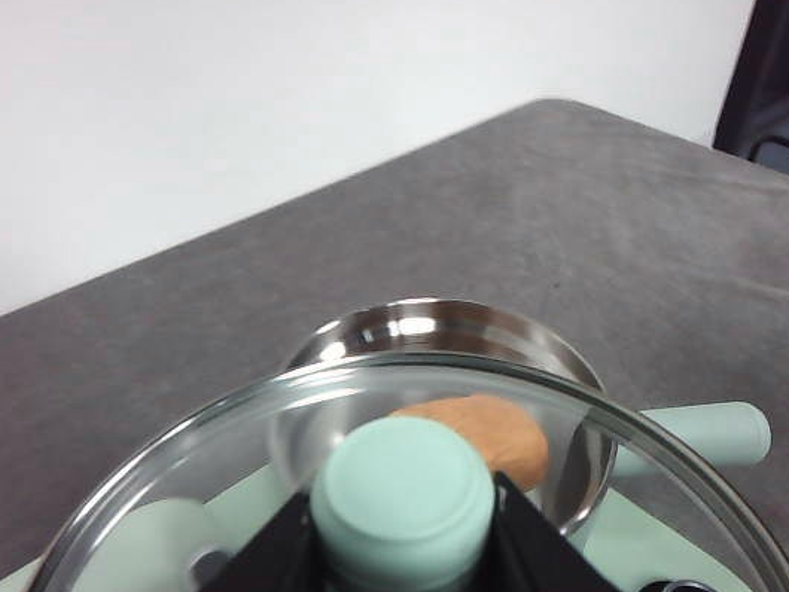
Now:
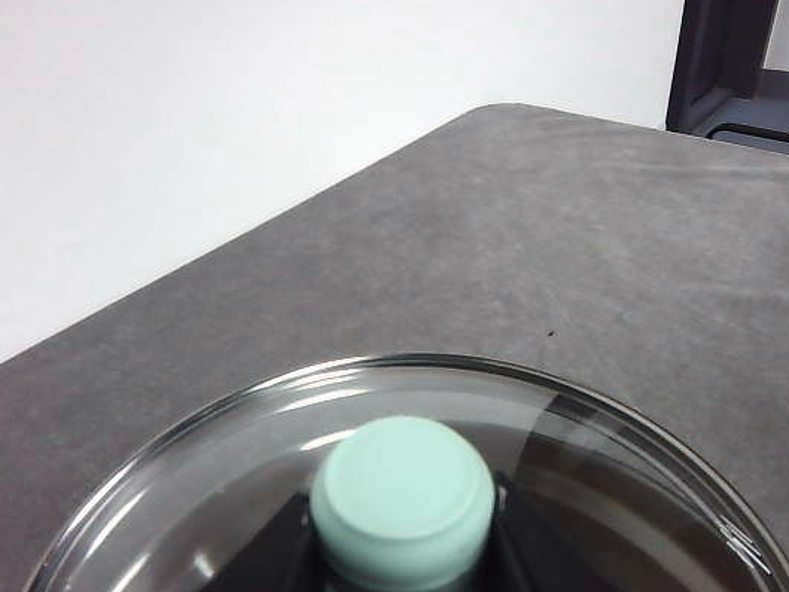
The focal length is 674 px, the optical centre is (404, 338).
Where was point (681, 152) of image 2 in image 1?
[697, 161]
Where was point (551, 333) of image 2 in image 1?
[556, 285]
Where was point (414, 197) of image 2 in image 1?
[472, 169]
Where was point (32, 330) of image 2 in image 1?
[182, 232]
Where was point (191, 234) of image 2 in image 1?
[298, 176]
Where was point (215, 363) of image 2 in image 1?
[310, 273]
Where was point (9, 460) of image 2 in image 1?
[171, 315]
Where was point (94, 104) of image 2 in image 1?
[249, 73]
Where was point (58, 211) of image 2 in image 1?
[213, 148]
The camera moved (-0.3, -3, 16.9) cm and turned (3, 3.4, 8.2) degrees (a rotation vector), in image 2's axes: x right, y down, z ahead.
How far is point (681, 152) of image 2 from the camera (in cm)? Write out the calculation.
In image 1: (697, 161)
Lens distortion: small
Corrected for the turn = (697, 161) rotated by (-3, -3.4, -8.2) degrees = (623, 166)
Shift in x = 623 - 681 = -58 px
Pixels from centre = 623 - 404 = 219 px
Depth = (focal length * move right - pixels from centre * move ahead) / shift = (674 * (-0.3) - 219 * 16.9) / (-58) = (-202.2 - 3701.1) / (-58) = -3903.3 / (-58) = 67.3 cm
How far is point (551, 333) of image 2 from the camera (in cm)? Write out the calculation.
In image 1: (556, 285)
Lens distortion: small
Corrected for the turn = (556, 285) rotated by (-3, -3.4, -8.2) degrees = (508, 303)
Shift in x = 508 - 551 = -43 px
Pixels from centre = 508 - 404 = 104 px
Depth = (focal length * move right - pixels from centre * move ahead) / shift = (674 * (-0.3) - 104 * 16.9) / (-43) = (-202.2 - 1757.6) / (-43) = -1959.8 / (-43) = 45.6 cm
